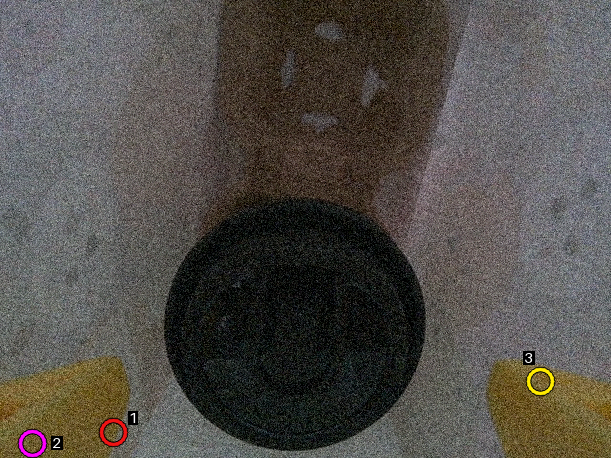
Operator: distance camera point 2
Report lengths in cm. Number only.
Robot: 6.4
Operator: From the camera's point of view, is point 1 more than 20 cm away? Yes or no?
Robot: No.
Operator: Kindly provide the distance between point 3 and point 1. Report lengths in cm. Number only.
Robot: 9.7
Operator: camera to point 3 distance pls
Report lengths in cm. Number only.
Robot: 7.7
